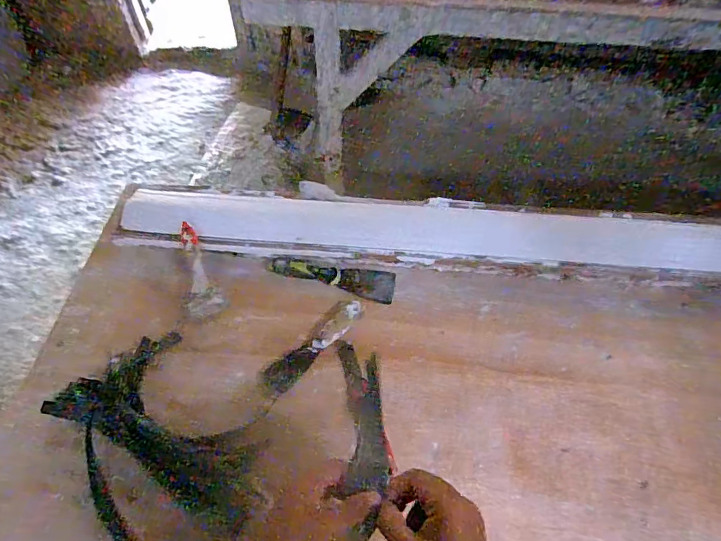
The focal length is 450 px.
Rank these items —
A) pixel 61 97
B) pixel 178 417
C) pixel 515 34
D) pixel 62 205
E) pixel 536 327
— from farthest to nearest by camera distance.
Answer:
1. pixel 61 97
2. pixel 62 205
3. pixel 515 34
4. pixel 536 327
5. pixel 178 417

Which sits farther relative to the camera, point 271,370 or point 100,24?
point 100,24

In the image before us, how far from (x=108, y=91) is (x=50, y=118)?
1.085ft

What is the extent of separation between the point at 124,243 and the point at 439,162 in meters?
1.10

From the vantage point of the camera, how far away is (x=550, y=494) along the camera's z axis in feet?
1.78

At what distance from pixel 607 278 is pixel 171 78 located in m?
2.43

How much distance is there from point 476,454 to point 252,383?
11.91 inches

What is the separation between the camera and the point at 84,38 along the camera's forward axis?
2239 mm

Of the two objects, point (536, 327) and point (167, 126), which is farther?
point (167, 126)

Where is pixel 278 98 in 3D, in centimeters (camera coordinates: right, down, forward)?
(-37.9, -78.5, 203.5)

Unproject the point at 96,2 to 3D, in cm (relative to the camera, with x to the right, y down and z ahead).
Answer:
(-131.7, -133.8, 217.8)

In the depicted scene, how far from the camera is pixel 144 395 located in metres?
0.56

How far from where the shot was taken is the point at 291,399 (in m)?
0.59

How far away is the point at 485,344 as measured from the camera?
64.8 cm

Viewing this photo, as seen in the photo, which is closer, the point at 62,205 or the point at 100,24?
the point at 62,205

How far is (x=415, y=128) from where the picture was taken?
1.51 m

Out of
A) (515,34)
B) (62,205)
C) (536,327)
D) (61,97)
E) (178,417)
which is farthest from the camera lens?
(61,97)

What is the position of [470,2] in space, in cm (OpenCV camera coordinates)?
(29.3, -71.8, 123.4)

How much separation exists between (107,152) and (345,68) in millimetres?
1338

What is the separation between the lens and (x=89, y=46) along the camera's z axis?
226.1 cm

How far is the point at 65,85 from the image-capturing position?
219.2cm

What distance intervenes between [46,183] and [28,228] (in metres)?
0.25

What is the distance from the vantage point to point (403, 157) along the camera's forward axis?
157.0 centimetres
